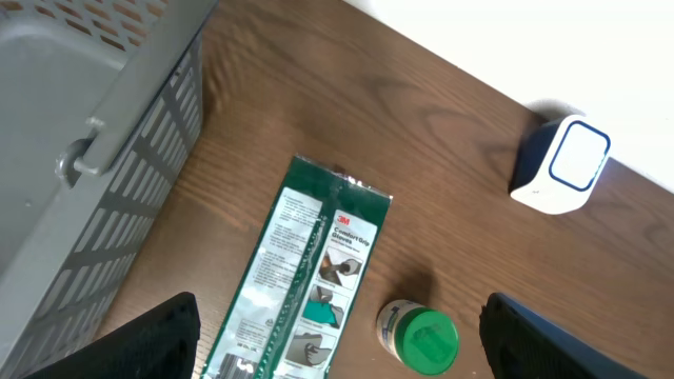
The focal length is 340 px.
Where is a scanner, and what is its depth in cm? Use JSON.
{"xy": [560, 165], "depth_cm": 45.7}
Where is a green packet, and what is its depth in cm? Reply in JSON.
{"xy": [306, 275], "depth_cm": 40.5}
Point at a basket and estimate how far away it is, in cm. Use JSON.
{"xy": [96, 158], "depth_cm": 13.4}
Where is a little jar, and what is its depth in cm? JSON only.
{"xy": [420, 337], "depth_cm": 35.8}
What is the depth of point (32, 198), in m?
0.343
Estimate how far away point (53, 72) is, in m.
0.362
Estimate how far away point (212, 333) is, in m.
0.381
